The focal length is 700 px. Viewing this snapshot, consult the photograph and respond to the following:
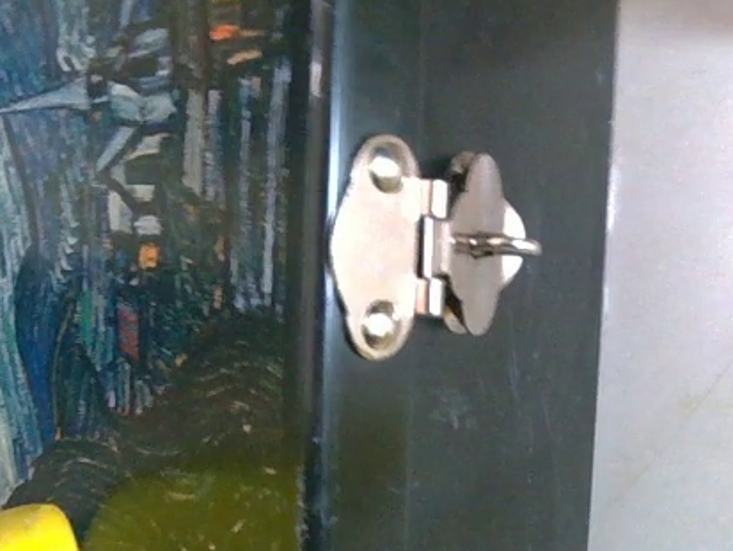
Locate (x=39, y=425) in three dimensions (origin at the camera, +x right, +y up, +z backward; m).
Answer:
(-0.047, -0.022, -0.103)

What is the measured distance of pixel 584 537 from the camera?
0.452 feet

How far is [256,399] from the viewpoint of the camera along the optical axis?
0.076m

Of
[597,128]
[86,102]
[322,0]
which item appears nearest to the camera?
[322,0]

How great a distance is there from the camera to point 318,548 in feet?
0.244

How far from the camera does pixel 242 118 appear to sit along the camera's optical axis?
75mm

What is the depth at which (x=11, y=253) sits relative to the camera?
0.345 ft

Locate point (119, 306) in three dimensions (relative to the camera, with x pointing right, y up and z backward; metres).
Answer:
(-0.031, -0.004, -0.090)

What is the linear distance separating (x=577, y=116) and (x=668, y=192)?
0.081 ft

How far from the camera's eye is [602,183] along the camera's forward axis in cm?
13.1

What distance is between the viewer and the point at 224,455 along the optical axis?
7.9cm

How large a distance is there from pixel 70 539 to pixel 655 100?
0.121 m

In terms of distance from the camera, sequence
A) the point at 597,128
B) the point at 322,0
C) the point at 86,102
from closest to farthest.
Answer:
the point at 322,0, the point at 86,102, the point at 597,128

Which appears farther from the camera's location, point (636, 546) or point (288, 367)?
point (636, 546)

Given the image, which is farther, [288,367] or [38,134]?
[38,134]

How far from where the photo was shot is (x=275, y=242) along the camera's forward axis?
0.073 meters

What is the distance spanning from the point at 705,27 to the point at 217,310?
0.333 feet

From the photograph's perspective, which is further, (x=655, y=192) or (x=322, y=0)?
(x=655, y=192)

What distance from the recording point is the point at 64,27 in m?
0.094

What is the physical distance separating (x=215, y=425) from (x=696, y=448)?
0.092 m

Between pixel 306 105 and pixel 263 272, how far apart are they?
0.018 m

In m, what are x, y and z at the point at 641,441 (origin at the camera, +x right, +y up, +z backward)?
(0.054, -0.032, -0.132)

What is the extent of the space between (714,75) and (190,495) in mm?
111
